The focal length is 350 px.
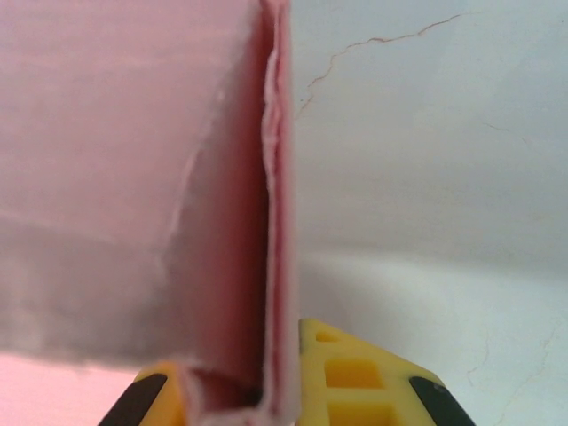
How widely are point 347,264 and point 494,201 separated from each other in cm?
8.0

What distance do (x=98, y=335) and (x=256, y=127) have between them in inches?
5.23

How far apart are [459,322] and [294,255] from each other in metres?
0.087

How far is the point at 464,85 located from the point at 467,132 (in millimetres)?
27

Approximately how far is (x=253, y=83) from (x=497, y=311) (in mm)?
176

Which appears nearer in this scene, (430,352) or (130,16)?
(430,352)

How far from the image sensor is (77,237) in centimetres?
18.3

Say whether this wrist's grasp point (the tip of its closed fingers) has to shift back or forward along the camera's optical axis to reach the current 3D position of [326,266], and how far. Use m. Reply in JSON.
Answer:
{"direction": "forward", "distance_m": 0.091}

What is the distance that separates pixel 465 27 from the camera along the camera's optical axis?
0.626 feet

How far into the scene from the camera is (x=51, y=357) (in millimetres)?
170

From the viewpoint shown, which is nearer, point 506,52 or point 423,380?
point 423,380

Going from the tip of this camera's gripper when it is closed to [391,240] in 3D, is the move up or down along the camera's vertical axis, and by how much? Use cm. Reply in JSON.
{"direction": "up", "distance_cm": 1.9}

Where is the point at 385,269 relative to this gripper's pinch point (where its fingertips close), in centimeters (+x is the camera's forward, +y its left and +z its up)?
(8.5, -5.2, 0.5)

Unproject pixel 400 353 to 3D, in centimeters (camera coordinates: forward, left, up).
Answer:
(17.1, -5.8, -6.9)

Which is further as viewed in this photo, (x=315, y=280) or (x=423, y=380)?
(x=315, y=280)

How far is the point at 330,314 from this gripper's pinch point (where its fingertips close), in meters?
0.092

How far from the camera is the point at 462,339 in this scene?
0.545ft

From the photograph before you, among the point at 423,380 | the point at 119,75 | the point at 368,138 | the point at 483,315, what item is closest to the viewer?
the point at 423,380

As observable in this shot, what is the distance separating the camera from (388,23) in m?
0.200

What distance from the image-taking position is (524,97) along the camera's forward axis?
0.587ft

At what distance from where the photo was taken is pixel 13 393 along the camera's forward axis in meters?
0.177

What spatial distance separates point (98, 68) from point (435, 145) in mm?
210

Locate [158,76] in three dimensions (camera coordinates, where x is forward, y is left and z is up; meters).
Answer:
(0.214, 0.076, 0.084)

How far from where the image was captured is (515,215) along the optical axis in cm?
17.1

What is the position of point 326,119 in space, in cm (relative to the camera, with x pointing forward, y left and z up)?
(19.8, -2.5, 5.3)

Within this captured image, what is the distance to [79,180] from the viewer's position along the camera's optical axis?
0.643ft

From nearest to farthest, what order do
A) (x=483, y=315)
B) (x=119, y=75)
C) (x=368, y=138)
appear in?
1. (x=483, y=315)
2. (x=368, y=138)
3. (x=119, y=75)
